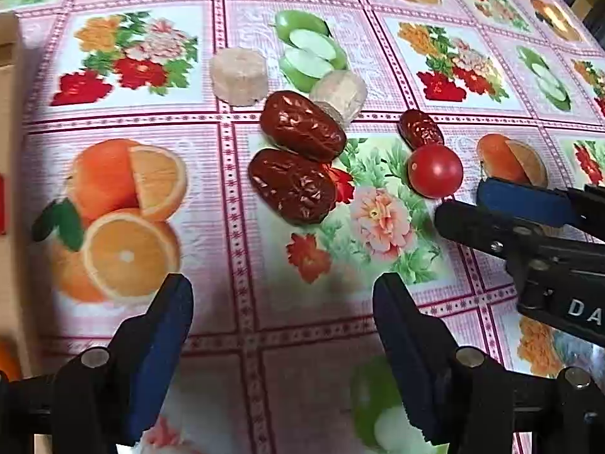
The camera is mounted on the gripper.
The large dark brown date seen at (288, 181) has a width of 0.028 metres.
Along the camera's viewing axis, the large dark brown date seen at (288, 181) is 0.176 metres out.
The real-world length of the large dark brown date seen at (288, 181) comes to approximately 0.043 metres.
